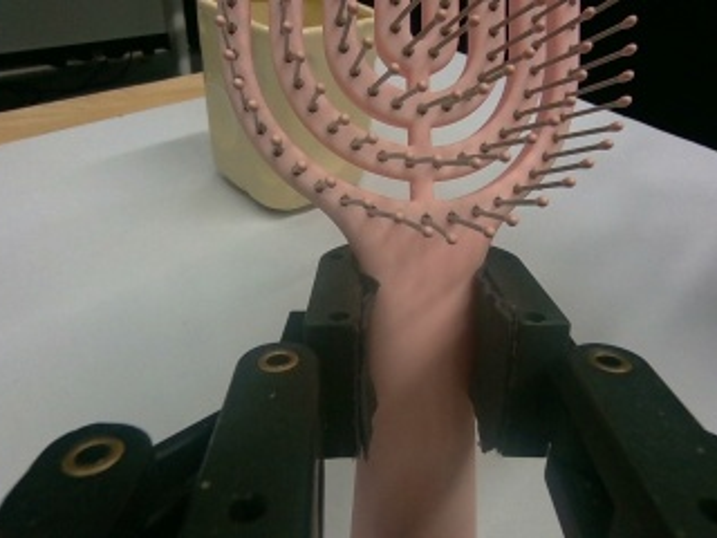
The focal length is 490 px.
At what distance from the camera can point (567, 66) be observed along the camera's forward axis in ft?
0.273

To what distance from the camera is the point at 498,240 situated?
30.8 cm

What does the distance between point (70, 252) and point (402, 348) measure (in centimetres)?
23.8

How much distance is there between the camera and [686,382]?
0.236m

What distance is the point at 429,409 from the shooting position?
0.303 feet

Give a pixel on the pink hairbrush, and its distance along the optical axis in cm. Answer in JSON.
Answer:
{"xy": [422, 135], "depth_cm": 8.6}

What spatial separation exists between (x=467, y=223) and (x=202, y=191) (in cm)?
26.2

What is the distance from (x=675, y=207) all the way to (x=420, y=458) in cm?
36.5

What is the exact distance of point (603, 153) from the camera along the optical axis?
0.421 meters

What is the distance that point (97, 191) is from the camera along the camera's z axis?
1.005 feet

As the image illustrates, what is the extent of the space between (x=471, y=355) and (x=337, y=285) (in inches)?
1.16

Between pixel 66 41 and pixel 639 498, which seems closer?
pixel 639 498

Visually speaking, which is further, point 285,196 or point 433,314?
point 285,196

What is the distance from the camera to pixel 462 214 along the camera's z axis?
0.089 metres

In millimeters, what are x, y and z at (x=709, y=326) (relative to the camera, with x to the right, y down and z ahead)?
(198, 32, 268)

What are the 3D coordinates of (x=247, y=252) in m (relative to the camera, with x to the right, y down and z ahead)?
(-0.063, -0.010, 0.278)

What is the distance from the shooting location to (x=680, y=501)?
4.7 centimetres
